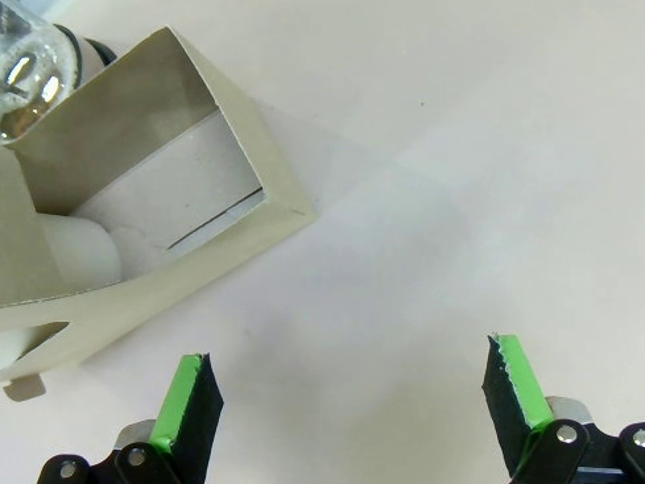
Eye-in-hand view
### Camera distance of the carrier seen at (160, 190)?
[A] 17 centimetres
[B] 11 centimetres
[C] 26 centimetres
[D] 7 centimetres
[C]

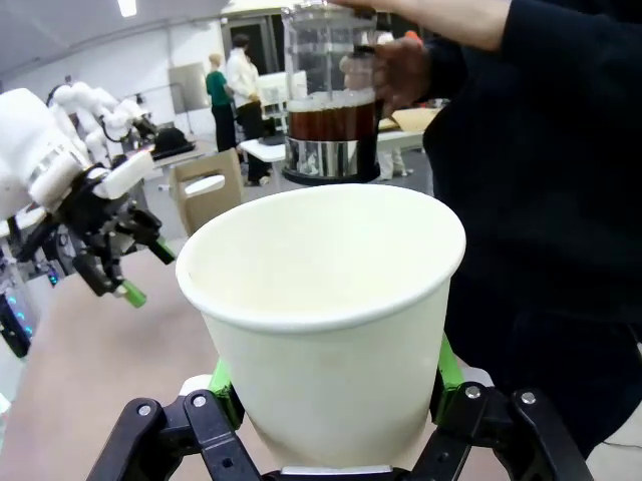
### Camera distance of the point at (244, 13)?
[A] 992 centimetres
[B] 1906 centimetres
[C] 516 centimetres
[C]

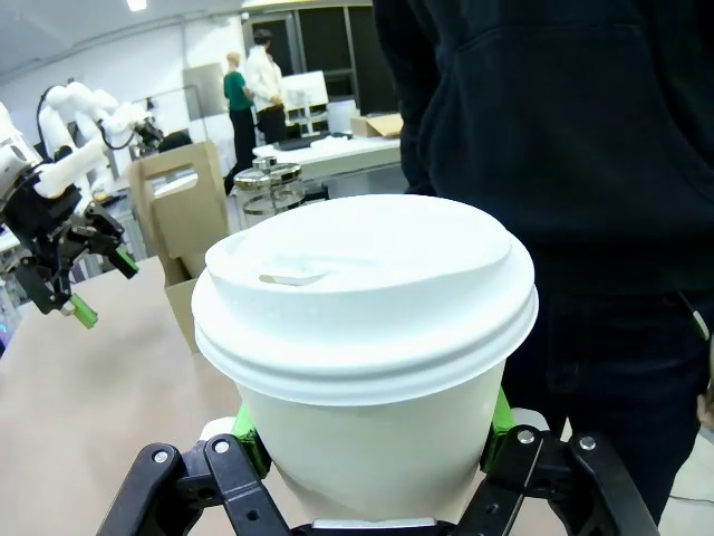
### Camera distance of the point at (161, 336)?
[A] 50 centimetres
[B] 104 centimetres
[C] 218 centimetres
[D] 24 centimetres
[A]

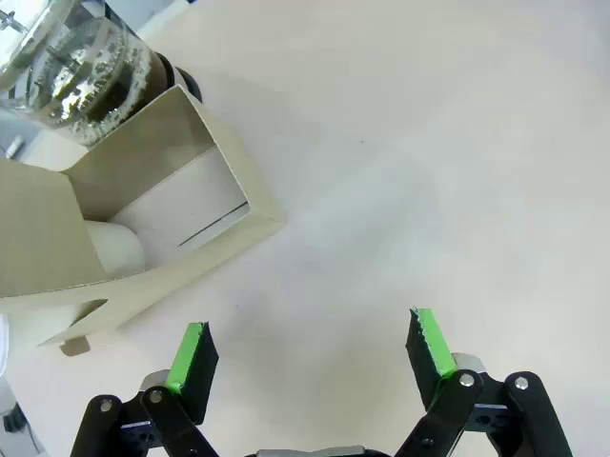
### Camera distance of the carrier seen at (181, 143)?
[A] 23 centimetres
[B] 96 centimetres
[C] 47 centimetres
[A]

